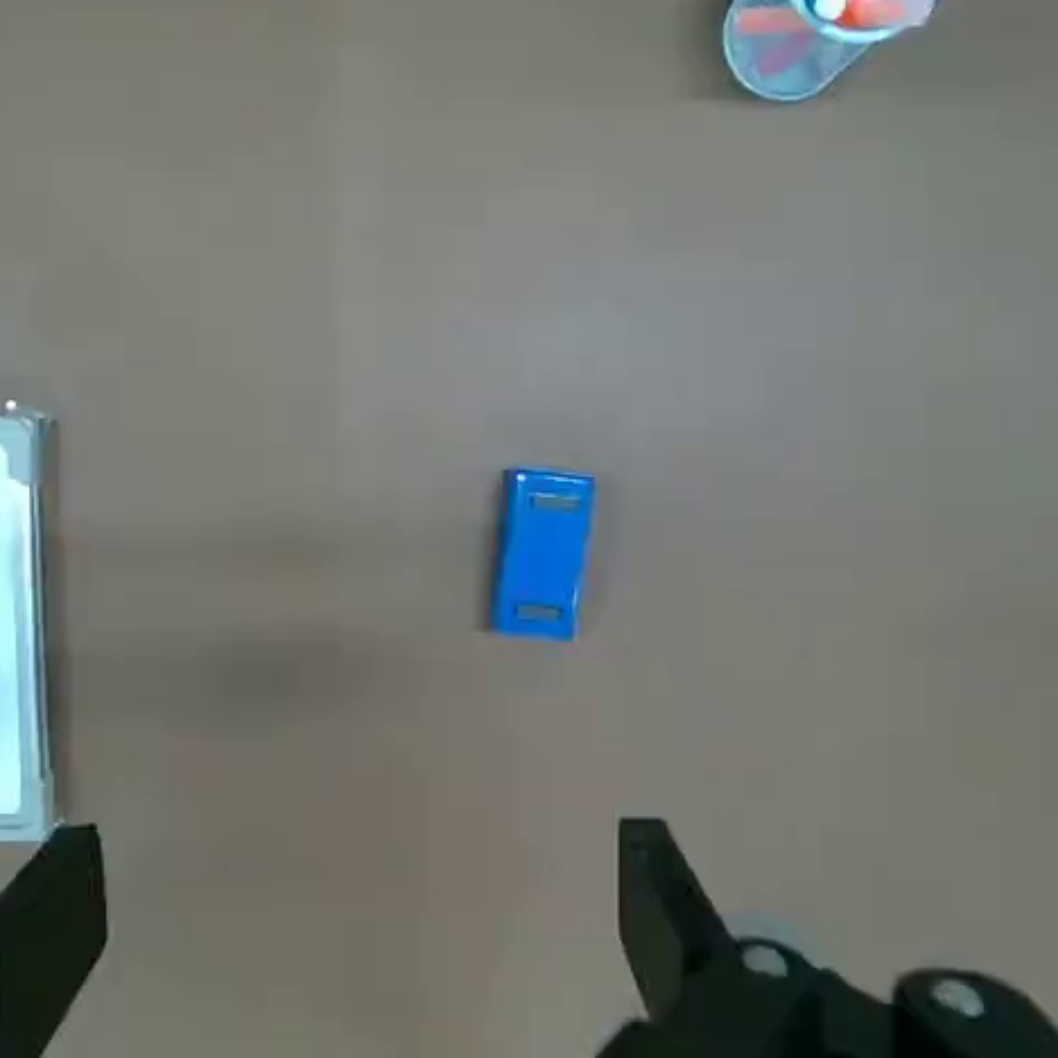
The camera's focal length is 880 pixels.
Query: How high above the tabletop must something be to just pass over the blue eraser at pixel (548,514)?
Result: 4 cm
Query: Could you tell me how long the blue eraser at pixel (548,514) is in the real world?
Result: 11 cm
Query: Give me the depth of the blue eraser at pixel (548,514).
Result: 56 cm
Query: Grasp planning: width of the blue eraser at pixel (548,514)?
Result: 5 cm
